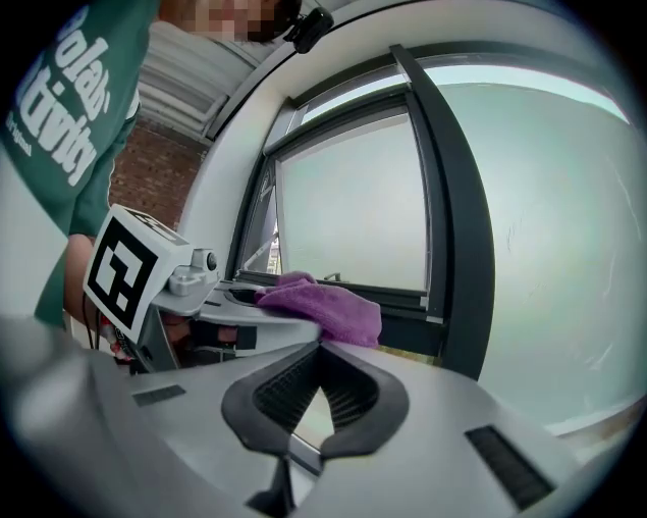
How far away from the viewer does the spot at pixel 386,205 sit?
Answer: 52.5 cm
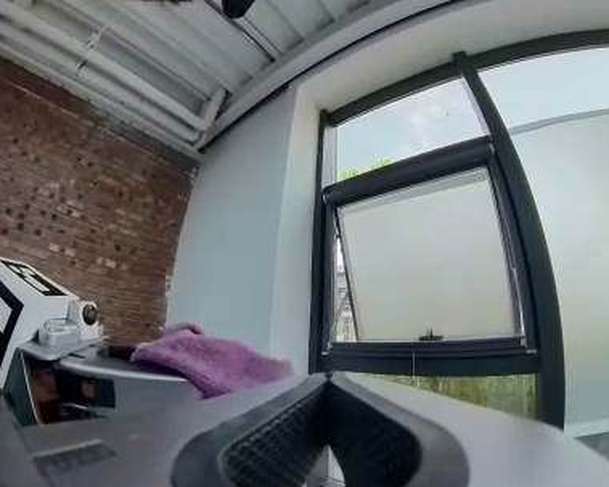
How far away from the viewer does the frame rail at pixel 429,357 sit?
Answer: 70.8 cm
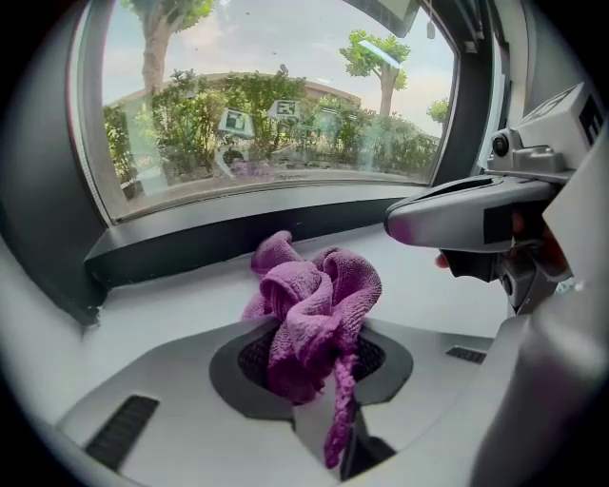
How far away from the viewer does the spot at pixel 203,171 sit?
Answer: 16.4 cm
